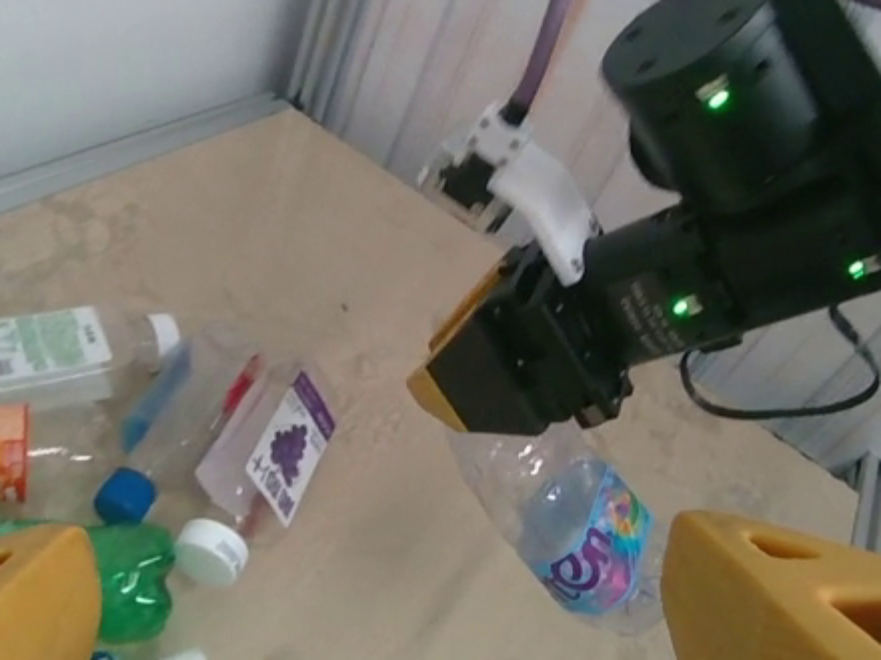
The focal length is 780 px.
What sign is the white cap at (211, 553)'s horizontal offset from centre if rightward counts as positive, positive or negative?
negative

If the gripper moved left, as seen from its wrist camera, would that carry it toward the white cap at (211, 553)?
yes

